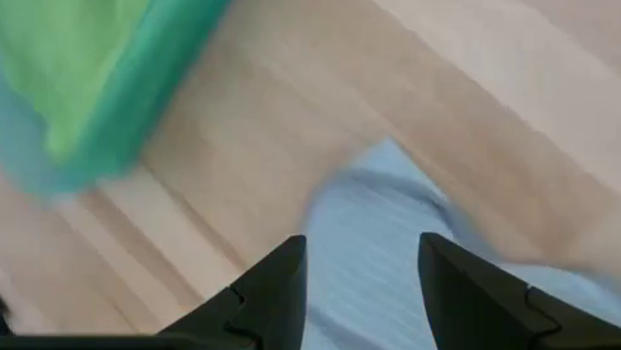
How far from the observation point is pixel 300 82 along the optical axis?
26.5 cm

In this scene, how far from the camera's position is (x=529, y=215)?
226mm

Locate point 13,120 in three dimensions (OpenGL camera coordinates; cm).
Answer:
(-21.2, 3.9, -29.8)

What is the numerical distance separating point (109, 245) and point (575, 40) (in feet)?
1.143

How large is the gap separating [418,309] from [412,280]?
15mm

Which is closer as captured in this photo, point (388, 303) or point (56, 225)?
point (388, 303)

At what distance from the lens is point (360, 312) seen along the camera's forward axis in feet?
0.741

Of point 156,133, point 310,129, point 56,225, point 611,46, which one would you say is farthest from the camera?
point 56,225

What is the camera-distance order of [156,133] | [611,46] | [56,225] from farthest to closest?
[56,225] > [156,133] > [611,46]

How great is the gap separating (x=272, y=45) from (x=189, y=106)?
7.5 centimetres

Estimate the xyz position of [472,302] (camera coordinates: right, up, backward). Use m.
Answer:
(0.030, -0.023, -0.074)

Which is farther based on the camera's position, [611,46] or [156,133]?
[156,133]

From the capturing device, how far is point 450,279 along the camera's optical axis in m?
0.083

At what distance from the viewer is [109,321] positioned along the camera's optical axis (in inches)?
13.49

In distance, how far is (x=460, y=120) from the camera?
0.234 metres

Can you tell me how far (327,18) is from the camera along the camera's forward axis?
255 millimetres

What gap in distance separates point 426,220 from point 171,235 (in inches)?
7.47

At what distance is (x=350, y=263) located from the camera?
0.233 metres

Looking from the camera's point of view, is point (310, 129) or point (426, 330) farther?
point (310, 129)

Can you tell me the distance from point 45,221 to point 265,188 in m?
0.213

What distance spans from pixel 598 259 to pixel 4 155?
0.366m

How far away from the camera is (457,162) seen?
9.31 inches

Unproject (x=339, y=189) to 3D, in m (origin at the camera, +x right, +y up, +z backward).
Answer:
(0.018, -0.009, -0.246)
